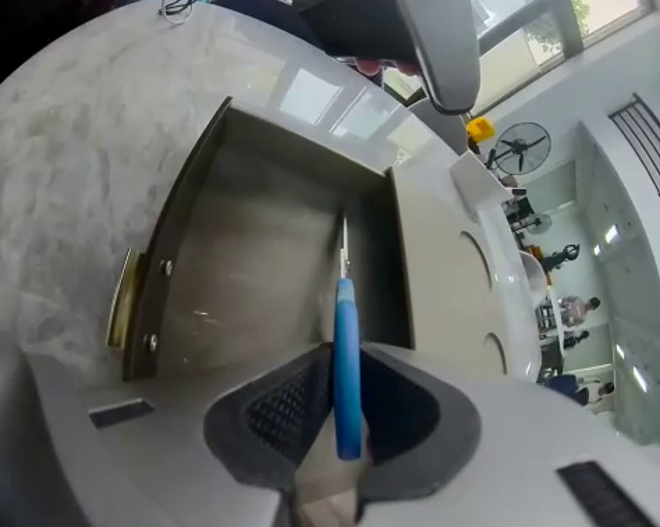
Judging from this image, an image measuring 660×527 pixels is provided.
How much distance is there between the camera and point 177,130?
11.7cm

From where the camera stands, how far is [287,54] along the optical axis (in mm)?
211

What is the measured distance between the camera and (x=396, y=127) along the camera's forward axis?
302 mm

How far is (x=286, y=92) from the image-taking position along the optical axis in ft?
0.615

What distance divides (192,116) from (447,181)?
41.2cm

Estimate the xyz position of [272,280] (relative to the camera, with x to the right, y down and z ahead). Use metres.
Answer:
(-0.036, 0.011, 0.129)

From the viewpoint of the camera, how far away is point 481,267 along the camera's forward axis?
0.188 m

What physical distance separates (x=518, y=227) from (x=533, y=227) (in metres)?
0.689

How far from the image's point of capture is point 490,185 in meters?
0.315

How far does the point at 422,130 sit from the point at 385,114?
0.138 metres

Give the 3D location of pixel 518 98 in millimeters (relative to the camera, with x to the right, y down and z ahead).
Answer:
(2495, -2177, 1625)

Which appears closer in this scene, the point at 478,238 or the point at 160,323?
the point at 160,323

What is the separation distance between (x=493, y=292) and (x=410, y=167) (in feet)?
0.688

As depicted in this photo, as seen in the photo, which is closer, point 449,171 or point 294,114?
point 294,114

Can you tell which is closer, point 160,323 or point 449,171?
point 160,323

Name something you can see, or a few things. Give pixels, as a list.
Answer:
- scissors (346, 310)
- brass handle (121, 302)

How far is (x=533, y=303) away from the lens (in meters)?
0.665

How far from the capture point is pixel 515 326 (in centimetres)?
36.2
